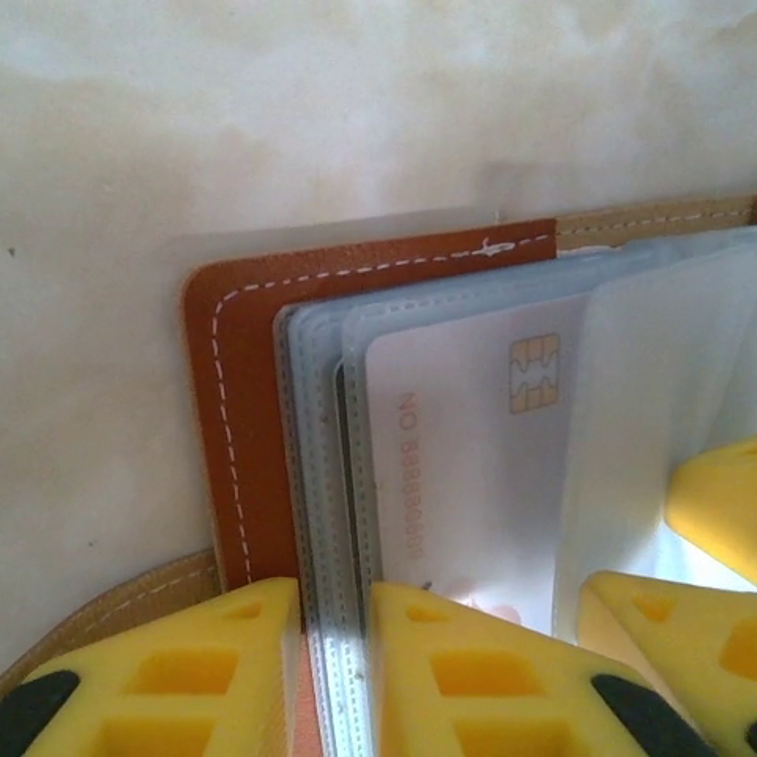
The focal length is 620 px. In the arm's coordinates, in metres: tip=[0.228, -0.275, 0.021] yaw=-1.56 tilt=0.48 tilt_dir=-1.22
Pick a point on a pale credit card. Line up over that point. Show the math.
Pale credit card: at (469, 393)
Spot straight below the gripper: (331, 604)
Gap right in the image ≈ 0.021 m
Gap up in the image ≈ 0.032 m
Image right, in the arm's axes = (cos(yaw), sin(yaw)) = (cos(-1.56), sin(-1.56)) = (0.011, -1.000)
Image up, in the arm's axes = (-sin(yaw), cos(yaw)) = (1.000, 0.011)
Move = gap right × image right + gap up × image up = 0.021 × (0.011, -1.000) + 0.032 × (1.000, 0.011) = (0.032, -0.021) m
New position = tip + move = (0.228, -0.275) + (0.032, -0.021) = (0.260, -0.296) m
Distance to move = √(0.032² + (-0.021)²) = 0.038 m
Already lined up (within 0.02 m)? 0.038 ≥ 0.02, so no
